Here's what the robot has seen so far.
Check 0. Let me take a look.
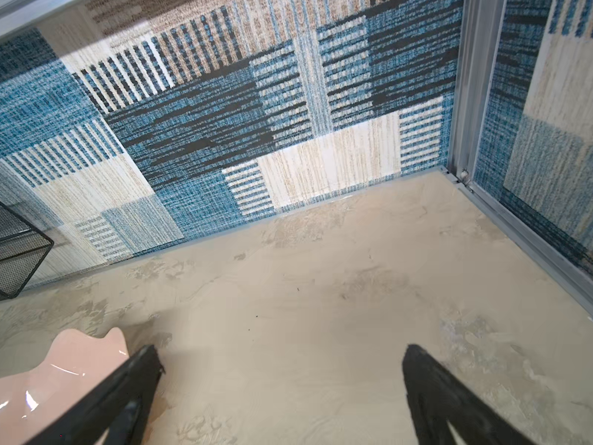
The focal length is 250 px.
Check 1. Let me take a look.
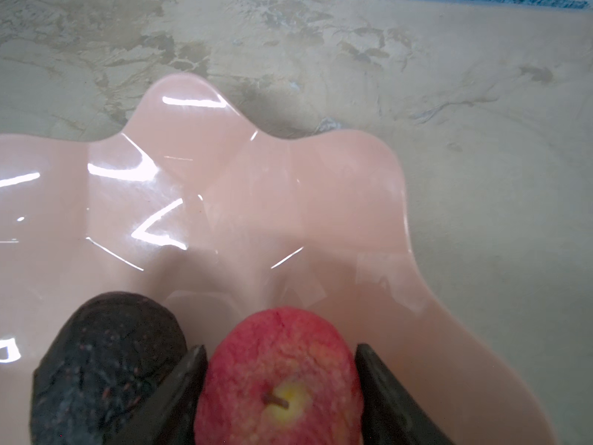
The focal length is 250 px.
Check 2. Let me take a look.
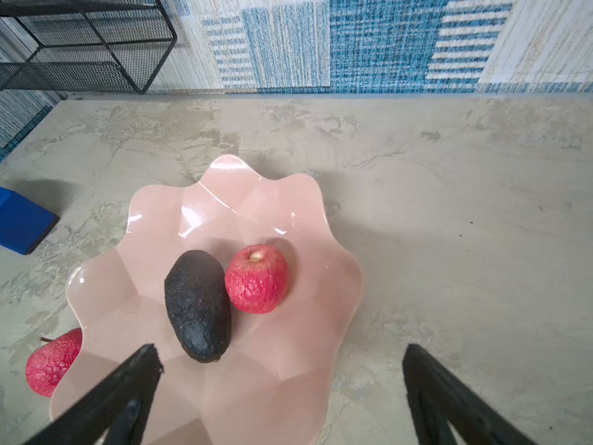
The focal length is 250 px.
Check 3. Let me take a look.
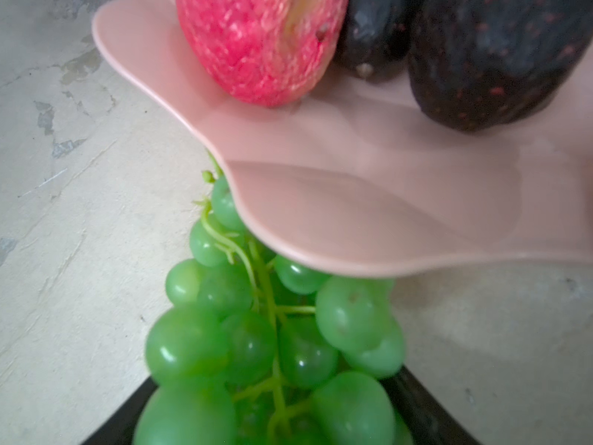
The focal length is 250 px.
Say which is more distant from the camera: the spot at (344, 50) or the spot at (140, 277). The spot at (140, 277).
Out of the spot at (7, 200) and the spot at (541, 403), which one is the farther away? The spot at (7, 200).
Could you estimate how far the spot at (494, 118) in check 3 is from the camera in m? 0.088 m.
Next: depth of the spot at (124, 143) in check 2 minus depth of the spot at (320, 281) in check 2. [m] 0.190 m.
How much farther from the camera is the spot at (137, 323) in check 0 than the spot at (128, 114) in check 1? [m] 0.193 m.
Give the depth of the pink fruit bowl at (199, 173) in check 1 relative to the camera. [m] 0.135 m.
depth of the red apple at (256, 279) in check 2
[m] 0.204 m.
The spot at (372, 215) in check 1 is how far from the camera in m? 0.107 m.
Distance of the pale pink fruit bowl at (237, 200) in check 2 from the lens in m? 0.273 m.
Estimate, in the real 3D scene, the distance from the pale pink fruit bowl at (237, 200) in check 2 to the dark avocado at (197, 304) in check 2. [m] 0.113 m.
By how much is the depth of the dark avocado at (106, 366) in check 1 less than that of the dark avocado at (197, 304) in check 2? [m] 0.115 m.
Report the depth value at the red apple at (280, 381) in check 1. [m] 0.072 m.
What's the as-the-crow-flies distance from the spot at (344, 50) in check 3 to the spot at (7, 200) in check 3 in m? 0.231 m.
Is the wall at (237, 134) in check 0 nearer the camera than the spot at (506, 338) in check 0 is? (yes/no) No.
